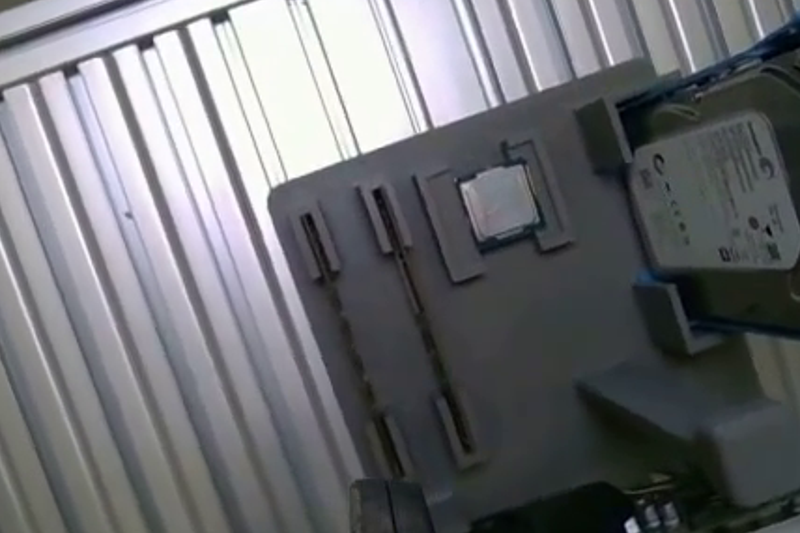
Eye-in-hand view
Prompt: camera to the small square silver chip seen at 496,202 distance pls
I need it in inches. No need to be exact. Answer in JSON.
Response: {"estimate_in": 14}

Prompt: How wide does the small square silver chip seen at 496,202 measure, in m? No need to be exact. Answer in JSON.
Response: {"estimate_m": 0.03}

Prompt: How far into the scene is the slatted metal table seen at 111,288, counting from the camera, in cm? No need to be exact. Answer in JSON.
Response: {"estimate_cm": 37}

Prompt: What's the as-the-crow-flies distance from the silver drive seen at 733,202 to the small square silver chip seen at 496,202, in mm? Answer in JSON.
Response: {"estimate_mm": 106}

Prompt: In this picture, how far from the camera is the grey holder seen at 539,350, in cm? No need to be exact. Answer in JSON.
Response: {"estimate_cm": 37}

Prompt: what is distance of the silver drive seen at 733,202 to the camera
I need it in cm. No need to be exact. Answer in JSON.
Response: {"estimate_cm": 29}

